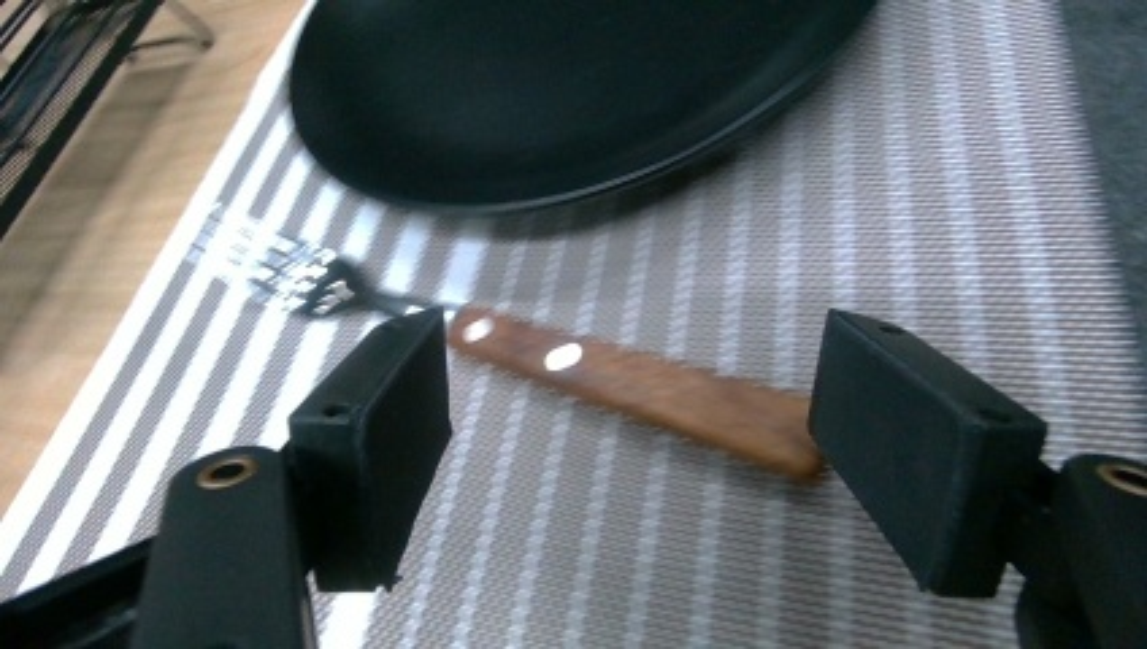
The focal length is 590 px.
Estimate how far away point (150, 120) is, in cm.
29.7
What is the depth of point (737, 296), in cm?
14.8
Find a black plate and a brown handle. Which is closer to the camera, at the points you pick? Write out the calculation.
Black plate: pixel (496, 104), depth ≈ 20.1 cm
Brown handle: pixel (731, 412), depth ≈ 12.3 cm
Depths: 12.3 < 20.1
Answer: brown handle
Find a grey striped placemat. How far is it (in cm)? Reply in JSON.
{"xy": [902, 209], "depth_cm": 14.4}
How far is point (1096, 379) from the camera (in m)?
0.115
